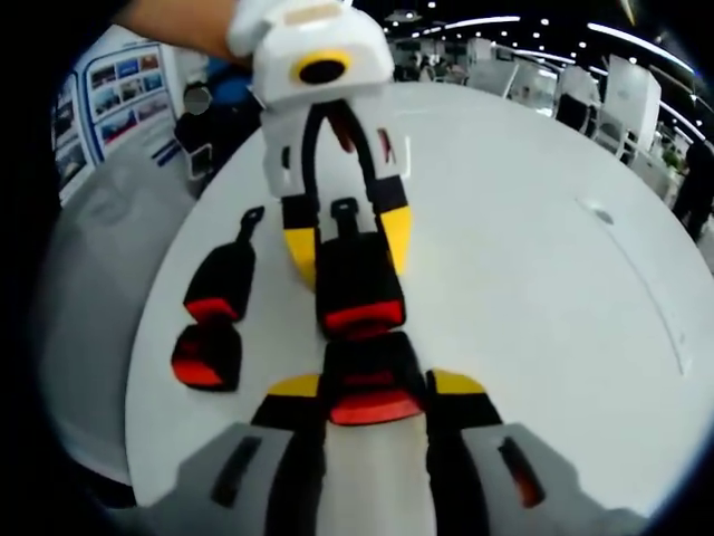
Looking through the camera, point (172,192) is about 28cm away.
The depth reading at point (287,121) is 11cm.
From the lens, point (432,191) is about 25cm away.
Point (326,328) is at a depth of 13cm.
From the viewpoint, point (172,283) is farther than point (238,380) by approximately 7cm.
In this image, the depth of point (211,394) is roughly 12cm.
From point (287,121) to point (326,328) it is 13cm.
